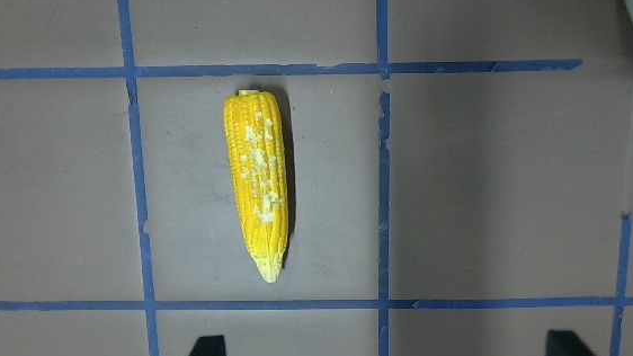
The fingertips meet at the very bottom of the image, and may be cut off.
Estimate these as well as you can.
**fingertips to the corn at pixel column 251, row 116 under 80 centimeters?**
yes

